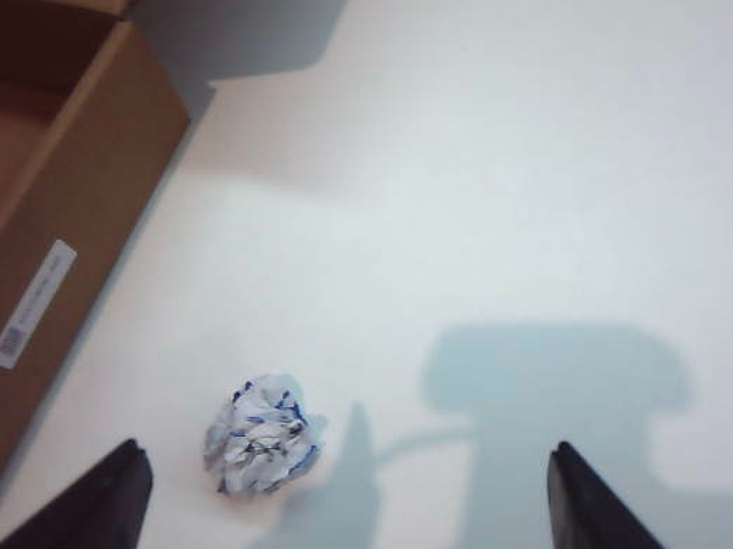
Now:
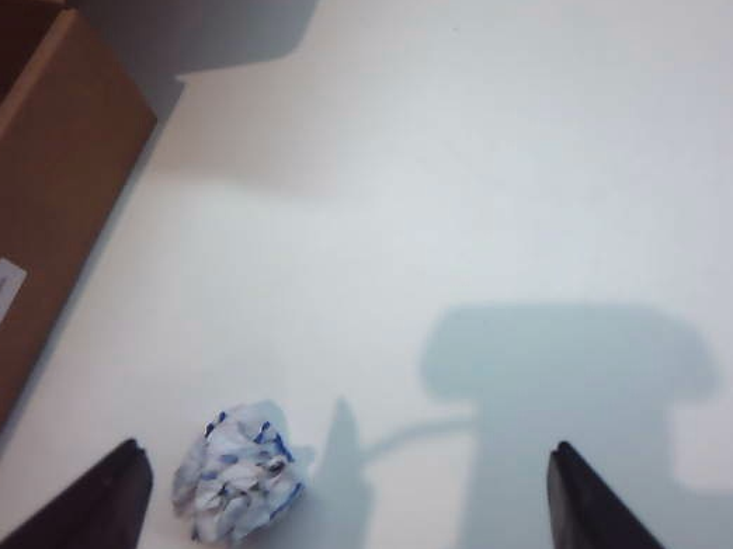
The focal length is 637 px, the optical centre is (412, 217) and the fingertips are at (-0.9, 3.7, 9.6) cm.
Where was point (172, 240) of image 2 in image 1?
[203, 229]
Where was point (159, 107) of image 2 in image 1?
[193, 108]
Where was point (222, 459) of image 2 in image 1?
[250, 420]
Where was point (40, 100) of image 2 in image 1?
[97, 101]
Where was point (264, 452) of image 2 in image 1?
[284, 417]
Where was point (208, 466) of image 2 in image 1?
[237, 425]
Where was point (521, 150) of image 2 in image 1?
[521, 161]
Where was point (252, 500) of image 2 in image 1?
[273, 457]
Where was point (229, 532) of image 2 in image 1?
[252, 485]
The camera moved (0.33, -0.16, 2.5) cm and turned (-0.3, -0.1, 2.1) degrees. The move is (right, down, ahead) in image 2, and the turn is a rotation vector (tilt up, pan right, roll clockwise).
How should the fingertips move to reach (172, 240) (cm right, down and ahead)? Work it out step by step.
Same point in image 1: (203, 229)
Lens distortion: small
Without the rotation = (203, 229) rotated by (0.3, 0.1, -2.1) degrees = (205, 233)
Parallax in x = 205 - 172 = 33 px
Pixels from centre = 205 - 412 = -207 px
Depth = (focal length · move right - pixels from centre · move ahead) / parallax = (637 · 0.33 - (-207) · 2.5) / 33 = (210.21 - (-517.5)) / 33 = 727.71 / 33 = 22.1 cm
Right of the camera = (x - centre x) · depth / focal length = (172 - 412) · 22.1 / 637 = -8.3 cm
Down from the camera = (y - centre y) · depth / focal length = (240 - 217) · 22.1 / 637 = 0.8 cm
Offset = (right, down, depth) - fingertips = (-8.3, 0.8, 22.1) - (-0.9, 3.7, 9.6) = (-7.4, -2.9, 12.5) cm
Between the fingers? no
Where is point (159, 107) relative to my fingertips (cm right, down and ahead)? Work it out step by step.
Same point in image 1: (193, 108)
Lens distortion: small
Without the rotation = (193, 108) rotated by (0.3, 0.1, -2.1) degrees = (190, 113)
Parallax in x = 190 - 159 = 31 px
Pixels from centre = 190 - 412 = -222 px
Depth = (focal length · move right - pixels from centre · move ahead) / parallax = (637 · 0.33 - (-222) · 2.5) / 31 = (210.21 - (-555)) / 31 = 765.21 / 31 = 24.7 cm
Right of the camera = (x - centre x) · depth / focal length = (159 - 412) · 24.7 / 637 = -9.8 cm
Down from the camera = (y - centre y) · depth / focal length = (107 - 217) · 24.7 / 637 = -4.3 cm
Offset = (right, down, depth) - fingertips = (-9.8, -4.3, 24.7) - (-0.9, 3.7, 9.6) = (-8.9, -8.0, 15.1) cm
Between the fingers? no
